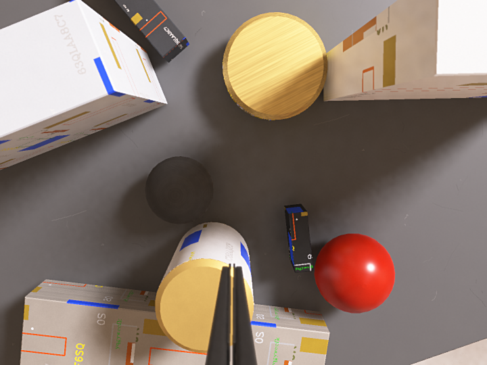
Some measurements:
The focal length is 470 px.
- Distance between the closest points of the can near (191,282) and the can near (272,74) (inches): 3.9 in
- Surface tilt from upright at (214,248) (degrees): 0°
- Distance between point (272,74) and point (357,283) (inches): 7.0 in
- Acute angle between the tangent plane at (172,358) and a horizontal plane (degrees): 0°
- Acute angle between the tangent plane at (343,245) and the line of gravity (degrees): 23°
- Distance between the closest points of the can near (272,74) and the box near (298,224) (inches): 3.0 in
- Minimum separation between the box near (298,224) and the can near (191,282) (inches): 1.4 in
